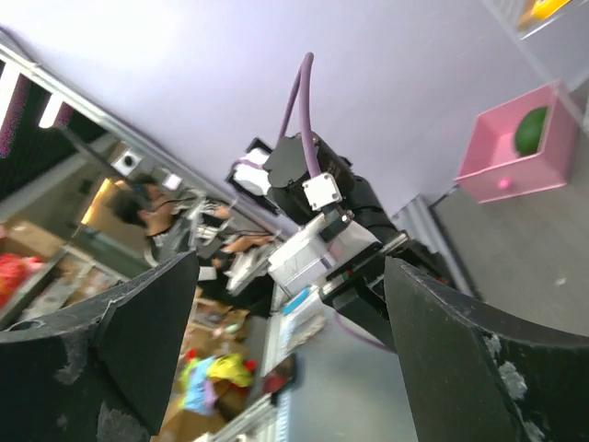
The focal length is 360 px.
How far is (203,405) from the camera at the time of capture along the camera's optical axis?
2545 millimetres

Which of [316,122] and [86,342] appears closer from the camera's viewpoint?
[86,342]

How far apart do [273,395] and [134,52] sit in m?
0.79

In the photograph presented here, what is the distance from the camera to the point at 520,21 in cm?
41.2

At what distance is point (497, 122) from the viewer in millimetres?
691

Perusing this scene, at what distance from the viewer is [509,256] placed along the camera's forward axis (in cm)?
55.1

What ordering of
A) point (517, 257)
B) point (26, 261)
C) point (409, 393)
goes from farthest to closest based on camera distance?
point (26, 261)
point (517, 257)
point (409, 393)

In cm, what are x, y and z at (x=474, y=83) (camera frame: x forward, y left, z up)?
(69.0, -34.5, 26.5)

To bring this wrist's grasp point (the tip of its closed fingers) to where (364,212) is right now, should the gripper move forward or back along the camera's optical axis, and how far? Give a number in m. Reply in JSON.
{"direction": "forward", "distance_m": 0.171}

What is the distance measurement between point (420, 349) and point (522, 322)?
3.4cm

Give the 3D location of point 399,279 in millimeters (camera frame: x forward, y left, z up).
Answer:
(128, -37, -21)

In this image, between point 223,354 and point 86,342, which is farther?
point 223,354

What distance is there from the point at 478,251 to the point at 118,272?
4.33 m

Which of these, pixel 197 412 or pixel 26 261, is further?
pixel 26 261

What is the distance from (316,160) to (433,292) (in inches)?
7.57

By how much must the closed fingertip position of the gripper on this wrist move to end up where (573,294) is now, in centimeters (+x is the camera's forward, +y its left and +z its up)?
(29.3, -34.8, -7.3)

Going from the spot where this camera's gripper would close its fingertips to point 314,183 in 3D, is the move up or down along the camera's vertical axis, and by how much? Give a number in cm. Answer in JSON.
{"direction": "up", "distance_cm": 4.6}

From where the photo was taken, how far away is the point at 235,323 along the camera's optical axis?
3.51 m

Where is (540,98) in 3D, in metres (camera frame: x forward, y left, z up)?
(0.603, -0.414, 0.207)

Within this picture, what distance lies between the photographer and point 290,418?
759 mm

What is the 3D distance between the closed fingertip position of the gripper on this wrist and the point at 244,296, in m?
1.67

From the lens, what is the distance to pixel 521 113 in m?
0.65

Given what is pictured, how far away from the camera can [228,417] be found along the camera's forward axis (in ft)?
8.53

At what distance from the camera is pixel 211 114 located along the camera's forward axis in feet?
2.52

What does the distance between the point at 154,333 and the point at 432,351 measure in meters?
0.08

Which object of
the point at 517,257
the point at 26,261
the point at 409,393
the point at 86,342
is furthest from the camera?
the point at 26,261

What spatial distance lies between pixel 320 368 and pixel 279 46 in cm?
66.1
